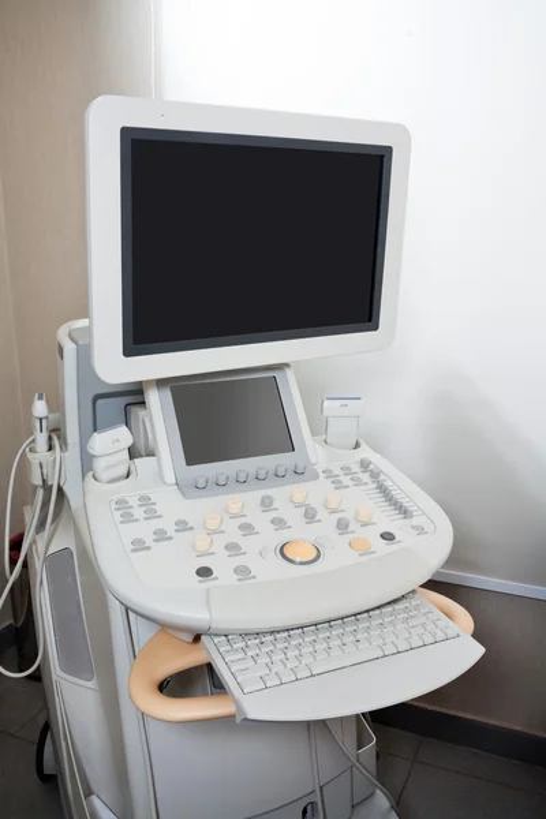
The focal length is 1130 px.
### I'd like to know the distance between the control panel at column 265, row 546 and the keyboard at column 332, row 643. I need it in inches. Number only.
6.2

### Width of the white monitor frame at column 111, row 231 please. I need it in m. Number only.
0.412

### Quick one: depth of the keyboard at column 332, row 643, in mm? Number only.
1409

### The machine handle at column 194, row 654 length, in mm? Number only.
430

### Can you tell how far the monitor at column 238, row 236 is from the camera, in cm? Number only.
152.7

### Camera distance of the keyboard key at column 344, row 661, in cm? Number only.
137.9

